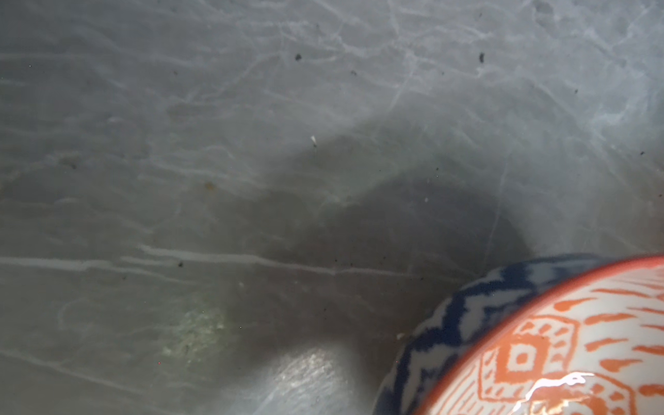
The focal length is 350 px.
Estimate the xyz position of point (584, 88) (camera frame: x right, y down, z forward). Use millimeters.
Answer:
(87, -38, 114)

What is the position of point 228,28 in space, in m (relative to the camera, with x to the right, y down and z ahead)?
(-0.027, -0.045, 0.104)

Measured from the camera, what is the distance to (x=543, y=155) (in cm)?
11.6

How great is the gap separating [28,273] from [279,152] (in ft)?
0.253

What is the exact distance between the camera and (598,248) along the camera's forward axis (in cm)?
12.2

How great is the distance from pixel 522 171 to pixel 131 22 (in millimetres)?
123

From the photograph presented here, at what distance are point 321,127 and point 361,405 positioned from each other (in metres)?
0.093

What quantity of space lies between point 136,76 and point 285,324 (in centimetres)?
7.9

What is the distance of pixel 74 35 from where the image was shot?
0.101 m

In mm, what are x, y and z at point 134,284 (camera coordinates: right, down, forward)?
(-58, 22, 110)

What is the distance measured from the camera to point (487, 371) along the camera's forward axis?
0.112 metres

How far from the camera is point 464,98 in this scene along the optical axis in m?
0.111

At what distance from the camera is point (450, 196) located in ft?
0.377

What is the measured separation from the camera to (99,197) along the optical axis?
107mm

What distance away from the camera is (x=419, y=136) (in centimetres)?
11.1

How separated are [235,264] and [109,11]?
0.227 ft

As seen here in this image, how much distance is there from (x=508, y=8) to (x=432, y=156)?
4.8cm

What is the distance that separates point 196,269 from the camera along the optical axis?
0.365ft
